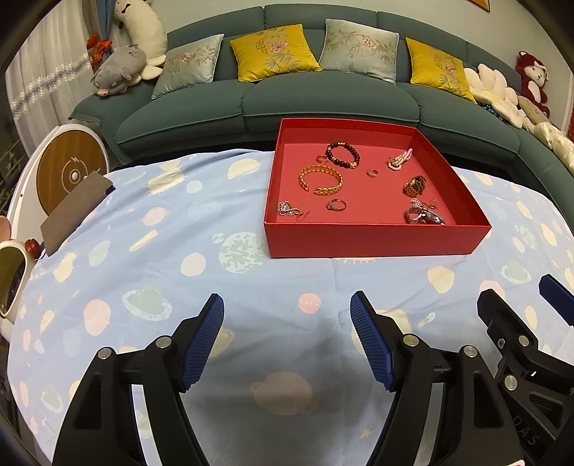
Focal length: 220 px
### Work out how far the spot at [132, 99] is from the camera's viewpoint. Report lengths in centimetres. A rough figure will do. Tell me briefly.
It's 83 centimeters away.

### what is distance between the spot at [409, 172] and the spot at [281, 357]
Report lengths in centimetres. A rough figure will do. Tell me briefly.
About 31 centimeters.

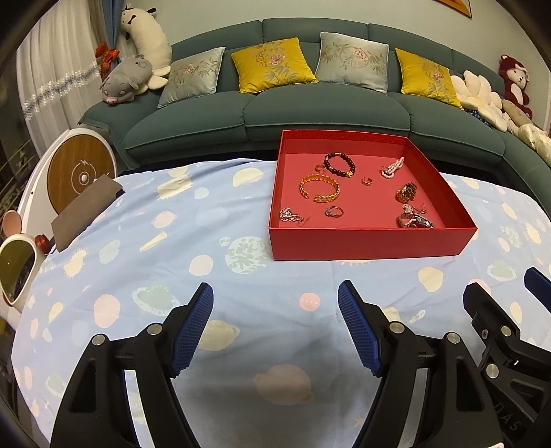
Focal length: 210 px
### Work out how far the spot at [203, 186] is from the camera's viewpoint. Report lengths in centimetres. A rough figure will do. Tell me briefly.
It's 33 centimeters away.

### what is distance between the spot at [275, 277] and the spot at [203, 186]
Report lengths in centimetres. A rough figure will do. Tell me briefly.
About 21 centimeters.

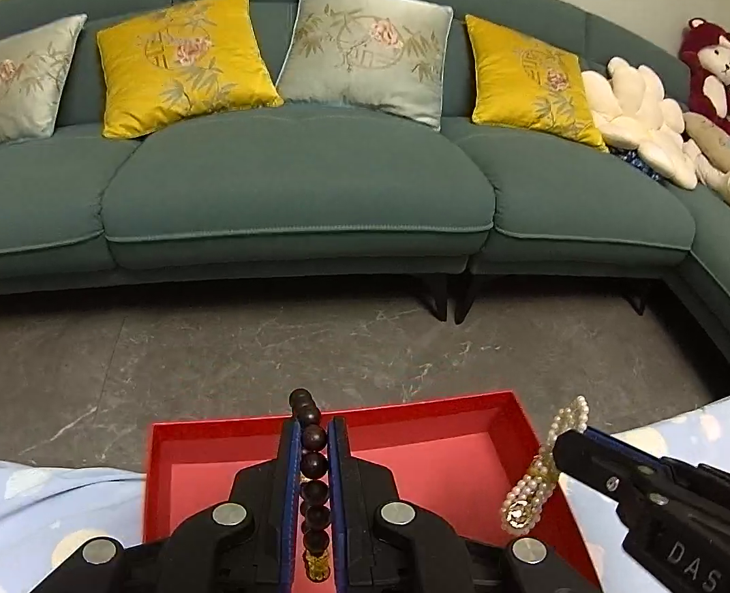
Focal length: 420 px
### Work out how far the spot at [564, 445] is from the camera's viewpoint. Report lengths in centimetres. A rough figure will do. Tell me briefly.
It's 15 centimeters away.

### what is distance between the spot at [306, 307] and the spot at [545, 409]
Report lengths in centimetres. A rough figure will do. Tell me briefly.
About 59 centimeters.

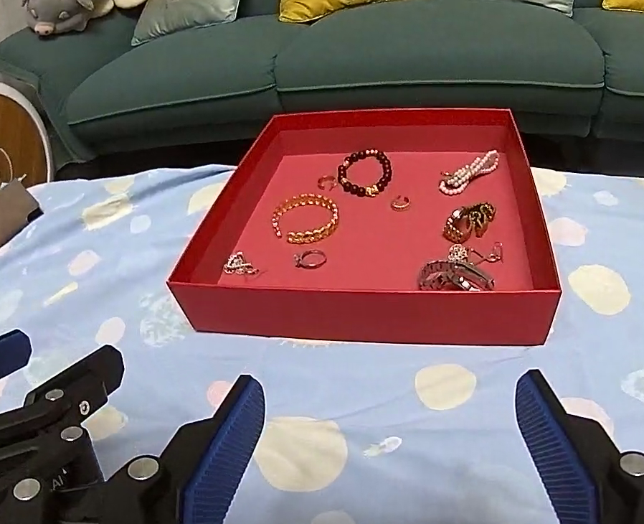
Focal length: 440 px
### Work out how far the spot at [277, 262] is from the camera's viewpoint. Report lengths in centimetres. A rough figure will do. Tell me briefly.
It's 35 centimeters away.

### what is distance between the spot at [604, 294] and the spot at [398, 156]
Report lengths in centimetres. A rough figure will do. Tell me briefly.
About 24 centimeters.

